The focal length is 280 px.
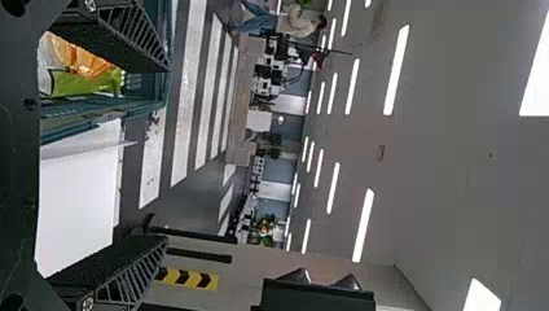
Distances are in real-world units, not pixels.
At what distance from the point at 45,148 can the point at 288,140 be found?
12612 millimetres

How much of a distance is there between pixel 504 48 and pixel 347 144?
4.097m

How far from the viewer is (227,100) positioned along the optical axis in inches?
225.46

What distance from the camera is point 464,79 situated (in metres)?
2.528

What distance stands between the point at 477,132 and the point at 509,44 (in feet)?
2.213

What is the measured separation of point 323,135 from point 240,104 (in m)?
3.308

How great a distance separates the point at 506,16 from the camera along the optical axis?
214.5cm

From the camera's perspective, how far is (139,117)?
2254 mm

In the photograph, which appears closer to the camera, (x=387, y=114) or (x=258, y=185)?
(x=387, y=114)

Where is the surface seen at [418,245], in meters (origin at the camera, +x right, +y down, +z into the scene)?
(1.448, 0.919, 2.802)

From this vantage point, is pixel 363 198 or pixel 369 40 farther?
pixel 369 40

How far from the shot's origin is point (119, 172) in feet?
6.906

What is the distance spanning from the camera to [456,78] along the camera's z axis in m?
2.646

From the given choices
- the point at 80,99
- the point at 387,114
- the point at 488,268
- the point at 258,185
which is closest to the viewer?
the point at 80,99

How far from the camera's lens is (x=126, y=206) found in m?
2.275

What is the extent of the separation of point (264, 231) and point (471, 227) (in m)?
9.662

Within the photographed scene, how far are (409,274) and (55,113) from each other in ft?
10.840

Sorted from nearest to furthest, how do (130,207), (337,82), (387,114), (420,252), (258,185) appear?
(130,207) < (420,252) < (387,114) < (337,82) < (258,185)

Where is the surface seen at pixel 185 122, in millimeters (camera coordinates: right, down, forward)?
(-1072, -383, 3388)

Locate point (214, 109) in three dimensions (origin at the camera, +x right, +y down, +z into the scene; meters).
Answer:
(-1.015, -0.753, 4.730)

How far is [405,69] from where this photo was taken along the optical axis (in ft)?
12.431

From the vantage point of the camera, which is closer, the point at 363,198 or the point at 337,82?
the point at 363,198

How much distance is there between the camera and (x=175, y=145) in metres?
3.180
